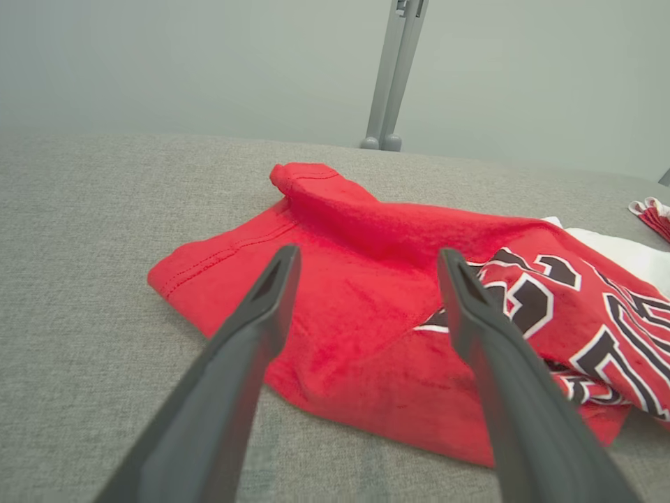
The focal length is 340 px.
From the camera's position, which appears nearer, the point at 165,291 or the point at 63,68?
the point at 165,291

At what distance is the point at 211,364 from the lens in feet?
0.223

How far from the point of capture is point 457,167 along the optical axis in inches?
15.32

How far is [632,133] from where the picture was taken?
0.790 meters

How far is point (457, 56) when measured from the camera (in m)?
0.614

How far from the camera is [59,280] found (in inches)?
7.74

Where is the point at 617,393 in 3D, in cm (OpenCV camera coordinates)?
(13.0, 6.6, 14.7)

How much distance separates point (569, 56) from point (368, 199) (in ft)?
2.272

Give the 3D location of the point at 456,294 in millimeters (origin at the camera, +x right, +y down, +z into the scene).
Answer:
(30, 11, 84)

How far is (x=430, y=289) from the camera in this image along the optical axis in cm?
21.1

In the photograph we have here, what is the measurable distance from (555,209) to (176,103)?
59.7 centimetres

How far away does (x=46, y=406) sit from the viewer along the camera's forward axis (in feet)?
0.498

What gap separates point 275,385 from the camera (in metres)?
0.167

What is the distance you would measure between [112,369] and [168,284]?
0.151 feet

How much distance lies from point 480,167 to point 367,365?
13.02 inches

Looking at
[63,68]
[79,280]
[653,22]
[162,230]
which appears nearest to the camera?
[79,280]

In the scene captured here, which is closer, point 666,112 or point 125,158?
point 125,158

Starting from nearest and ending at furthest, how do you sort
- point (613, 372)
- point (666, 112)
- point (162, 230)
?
point (613, 372) < point (162, 230) < point (666, 112)

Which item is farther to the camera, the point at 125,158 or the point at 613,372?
the point at 125,158

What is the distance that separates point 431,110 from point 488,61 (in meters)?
0.137

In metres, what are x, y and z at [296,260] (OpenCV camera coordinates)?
(-0.011, 0.002, 0.097)

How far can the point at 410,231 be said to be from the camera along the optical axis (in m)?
0.218

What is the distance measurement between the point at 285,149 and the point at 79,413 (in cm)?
27.8
